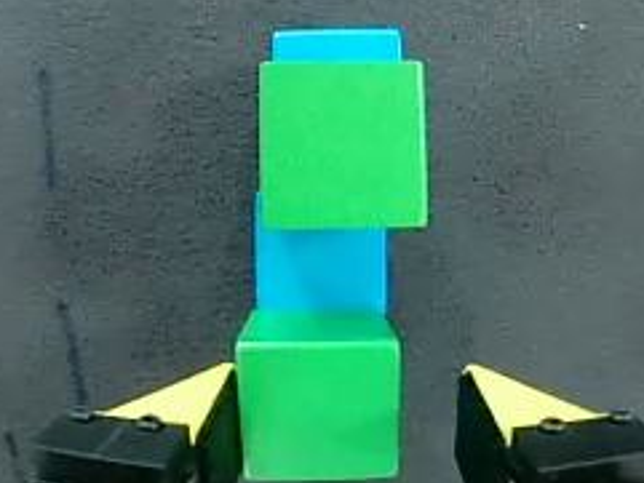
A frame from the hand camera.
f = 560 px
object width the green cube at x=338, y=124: 3.0 centimetres.
